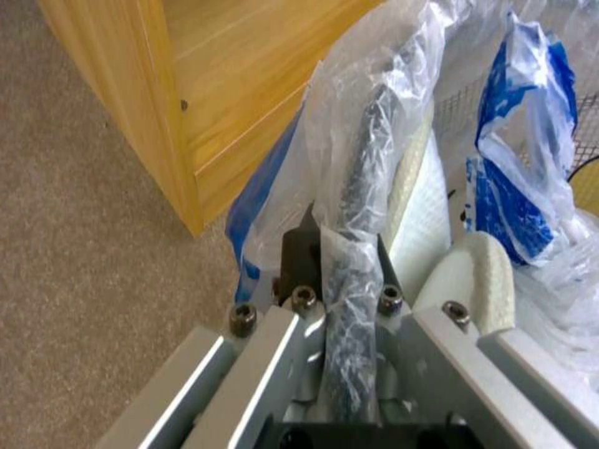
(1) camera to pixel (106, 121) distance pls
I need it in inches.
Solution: 17.6
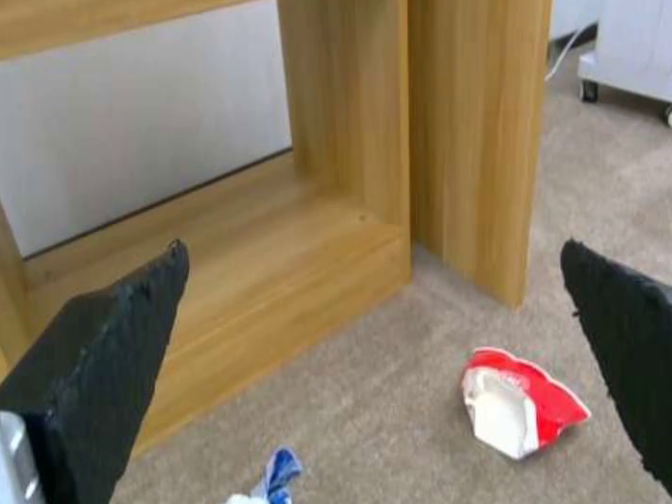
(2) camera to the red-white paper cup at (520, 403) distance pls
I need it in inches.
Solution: 21.1
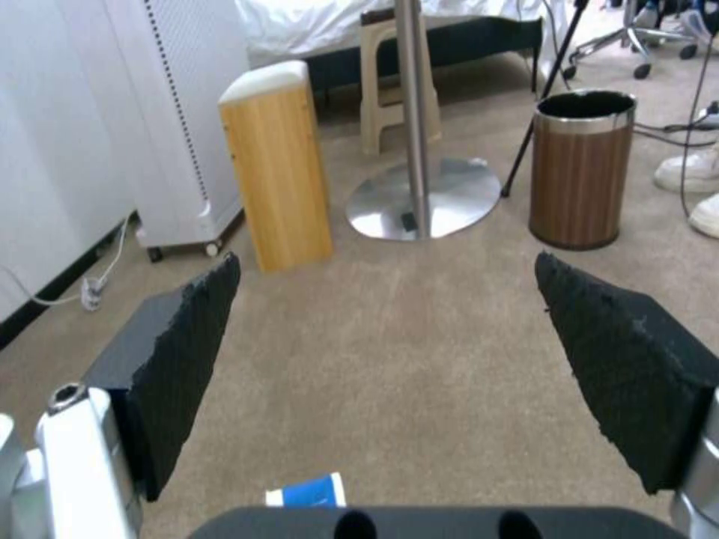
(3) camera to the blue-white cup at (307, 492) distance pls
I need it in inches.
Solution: 20.2
